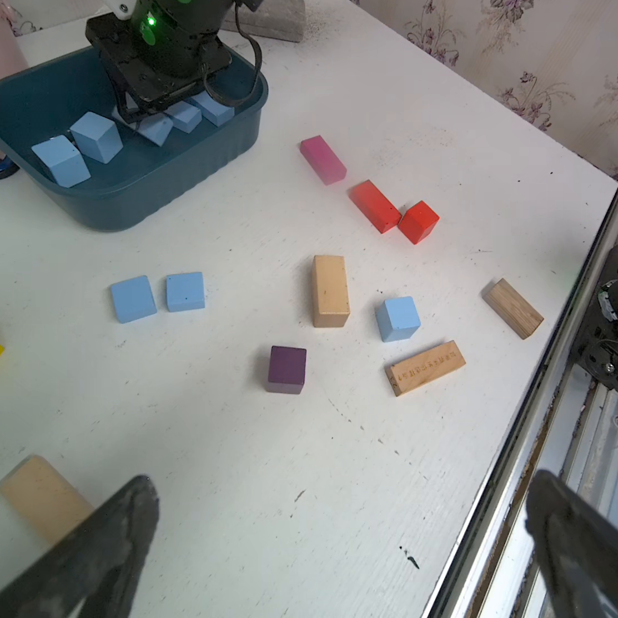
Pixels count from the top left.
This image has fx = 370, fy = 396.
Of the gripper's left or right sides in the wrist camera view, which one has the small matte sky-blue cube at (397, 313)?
right
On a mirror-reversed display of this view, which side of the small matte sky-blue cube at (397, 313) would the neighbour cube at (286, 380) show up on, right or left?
right
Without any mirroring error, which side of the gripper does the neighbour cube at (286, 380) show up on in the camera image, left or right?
left
